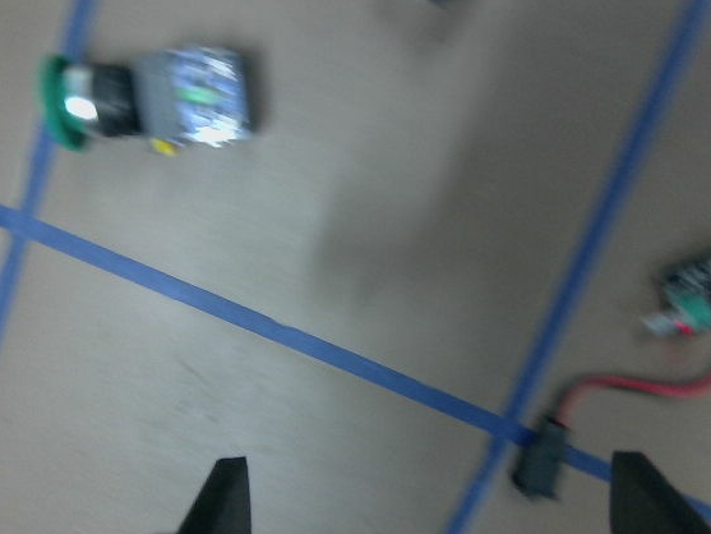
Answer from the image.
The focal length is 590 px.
<question>Given point (636, 128) and point (69, 498), return the one farther from the camera.</question>
<answer>Point (69, 498).</answer>
<question>What's the distance from my viewpoint to point (391, 413) in mm? A rough figure will do.</question>
<answer>290 mm.</answer>
<question>How far is point (127, 400) from where the picture was taken in mm? A rough figure will do.</question>
<answer>293 mm.</answer>
<question>Report the depth value at point (291, 129). Give it in mm. A rough figure will do.</question>
<answer>262 mm.</answer>
<question>Compute the depth of point (333, 465) in camera coordinates. Give it in mm. A rough figure will do.</question>
<answer>298 mm.</answer>
<question>the depth at point (141, 139) in mm? A rough figure will do.</question>
<answer>265 mm.</answer>
<question>How much is the distance from point (391, 413) to point (291, 129) in mm? A rough figure will do.</question>
<answer>143 mm.</answer>
